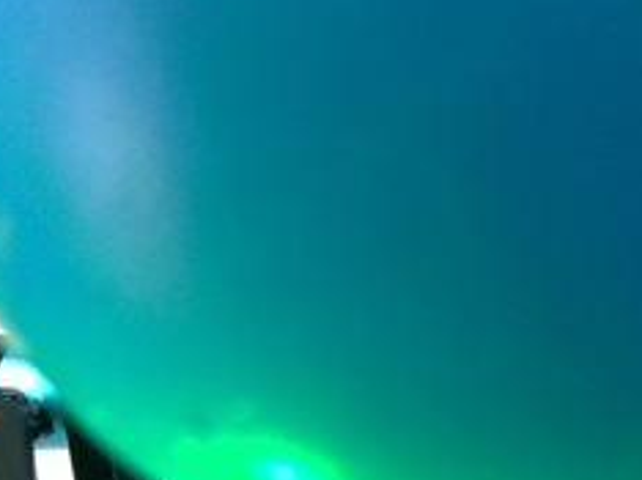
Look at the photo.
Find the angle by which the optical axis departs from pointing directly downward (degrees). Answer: 47 degrees
